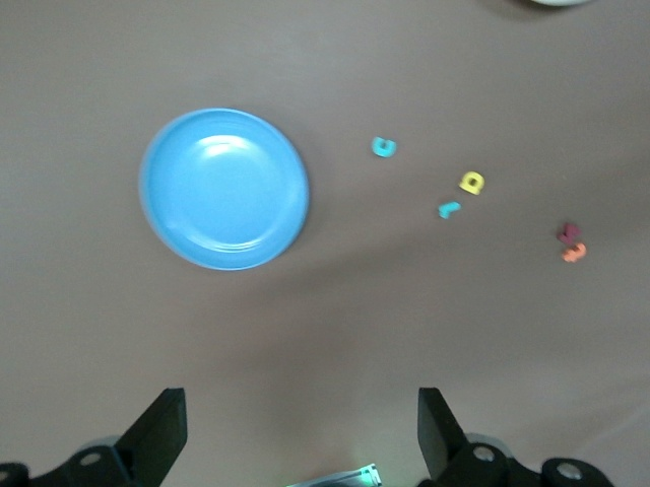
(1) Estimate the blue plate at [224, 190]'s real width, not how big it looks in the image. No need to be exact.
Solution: Somewhere near 21 centimetres.
